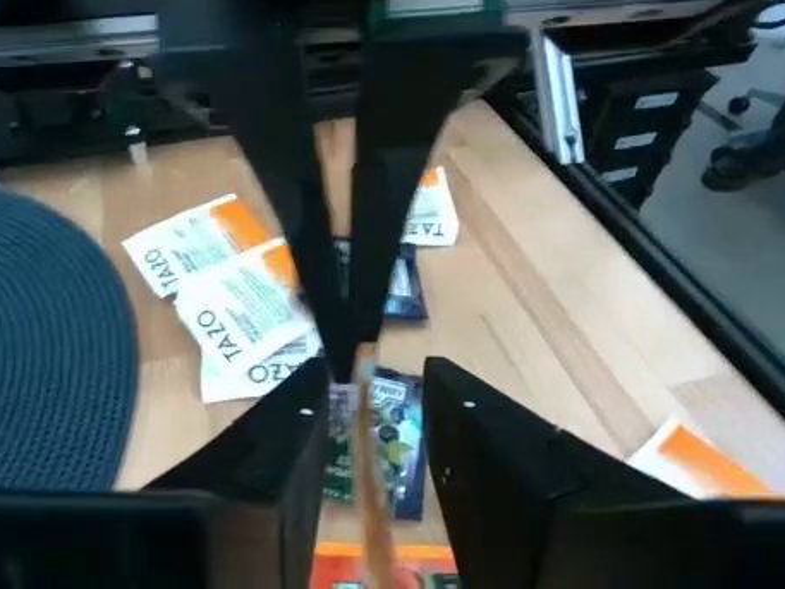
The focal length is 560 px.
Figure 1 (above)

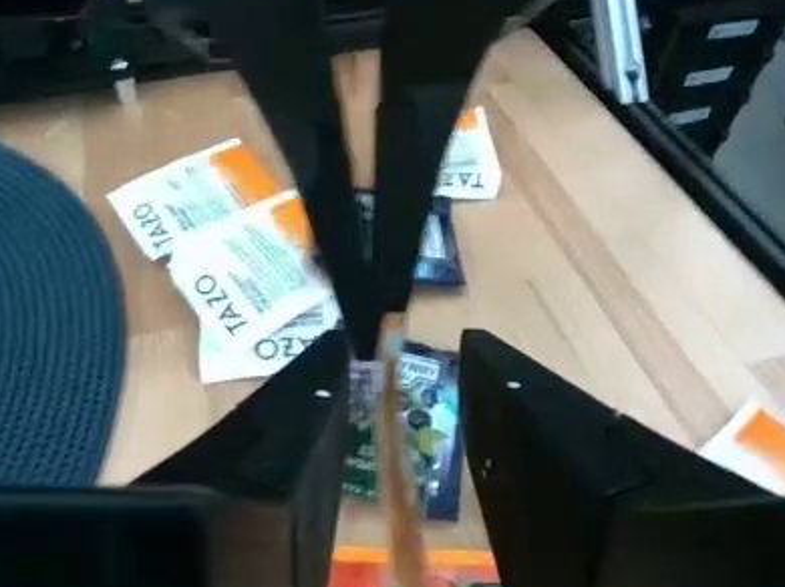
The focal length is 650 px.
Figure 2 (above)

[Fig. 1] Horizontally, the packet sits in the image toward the left.
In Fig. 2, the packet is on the left.
